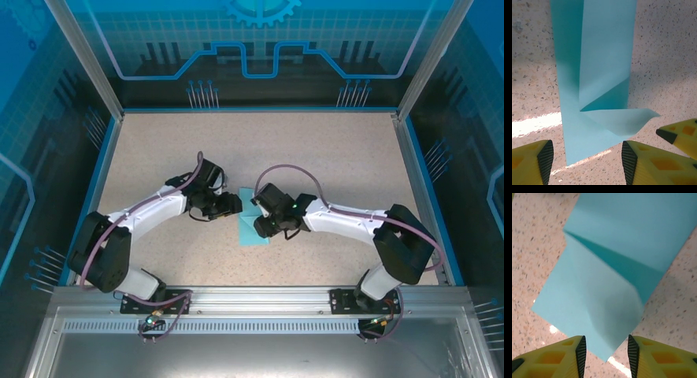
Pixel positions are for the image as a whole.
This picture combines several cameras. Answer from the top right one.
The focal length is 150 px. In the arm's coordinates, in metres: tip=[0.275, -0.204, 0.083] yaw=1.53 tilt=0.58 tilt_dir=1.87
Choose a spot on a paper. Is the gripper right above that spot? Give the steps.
Paper: pixel (593, 58)
Where the gripper would land: (550, 108)
Gap right in the picture ~ 0.051 m
Gap up in the picture ~ 0.048 m
Picture right, in the arm's axes = (cos(yaw), sin(yaw)) = (cos(1.53), sin(1.53)) = (0.041, 0.999)
Picture up, in the arm's axes = (-sin(yaw), cos(yaw)) = (-0.999, 0.041)
Move = gap right * picture right + gap up * picture up = 0.051 * (0.041, 0.999) + 0.048 * (-0.999, 0.041) = (-0.046, 0.053) m
Goal = tip + move = (0.275, -0.204) + (-0.046, 0.053) = (0.229, -0.151) m
Distance to move = sqrt((-0.046)**2 + 0.053**2) = 0.070 m
Lined up (within 0.02 m)? 0.070 >= 0.02, so no
